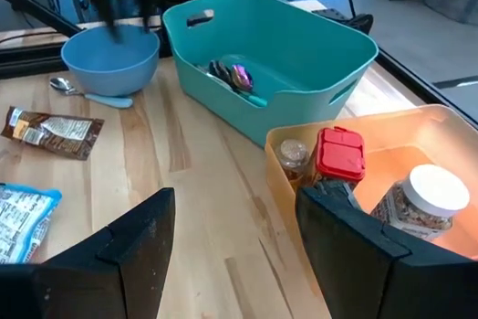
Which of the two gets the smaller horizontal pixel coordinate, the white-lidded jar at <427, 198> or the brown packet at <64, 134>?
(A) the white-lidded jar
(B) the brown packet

B

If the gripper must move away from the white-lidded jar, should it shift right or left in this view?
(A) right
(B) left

B

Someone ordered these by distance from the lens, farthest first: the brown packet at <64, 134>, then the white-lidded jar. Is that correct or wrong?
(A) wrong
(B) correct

B

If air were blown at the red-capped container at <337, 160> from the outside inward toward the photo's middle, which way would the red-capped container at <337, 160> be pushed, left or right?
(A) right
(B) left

B

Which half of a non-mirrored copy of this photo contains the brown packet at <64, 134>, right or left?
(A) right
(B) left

B

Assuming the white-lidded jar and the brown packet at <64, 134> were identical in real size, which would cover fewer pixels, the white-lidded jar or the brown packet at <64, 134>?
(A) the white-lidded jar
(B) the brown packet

B

